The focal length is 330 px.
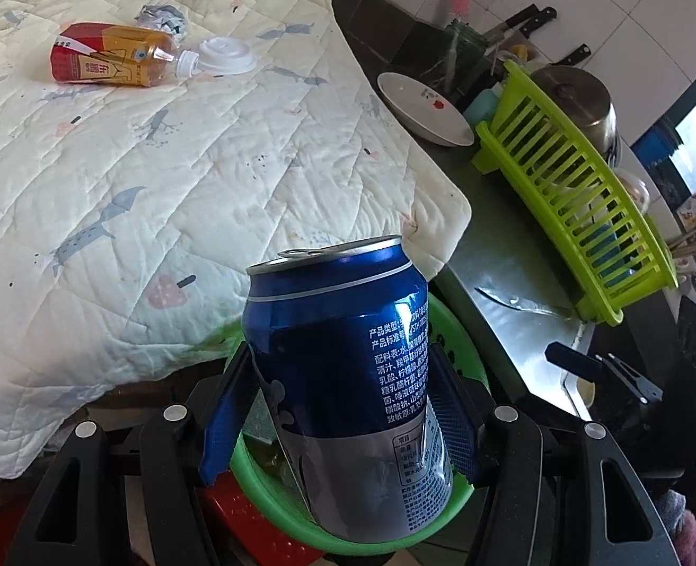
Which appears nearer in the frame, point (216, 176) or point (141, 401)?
point (216, 176)

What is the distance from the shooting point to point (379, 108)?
1.304 ft

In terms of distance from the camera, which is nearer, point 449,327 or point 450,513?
point 450,513

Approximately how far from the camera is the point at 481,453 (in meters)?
0.067

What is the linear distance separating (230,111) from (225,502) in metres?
0.494

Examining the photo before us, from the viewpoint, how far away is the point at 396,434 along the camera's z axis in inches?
3.60

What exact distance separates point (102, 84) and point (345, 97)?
0.314 meters

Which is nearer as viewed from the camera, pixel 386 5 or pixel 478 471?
pixel 478 471

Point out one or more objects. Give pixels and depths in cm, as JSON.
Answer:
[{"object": "blue can", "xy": [345, 379], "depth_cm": 8.6}]

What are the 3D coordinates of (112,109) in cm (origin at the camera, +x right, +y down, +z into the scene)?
(-23.5, -16.9, 22.8)

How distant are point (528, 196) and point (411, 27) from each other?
410mm

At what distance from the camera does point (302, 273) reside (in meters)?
0.088

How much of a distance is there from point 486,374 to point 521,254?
0.613 ft

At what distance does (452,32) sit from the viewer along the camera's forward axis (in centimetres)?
49.5

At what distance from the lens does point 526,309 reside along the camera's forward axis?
36.5 centimetres

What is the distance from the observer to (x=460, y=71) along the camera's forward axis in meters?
0.561

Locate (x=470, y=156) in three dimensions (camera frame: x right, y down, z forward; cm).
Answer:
(21.1, -21.4, 50.1)

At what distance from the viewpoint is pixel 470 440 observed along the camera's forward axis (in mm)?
73
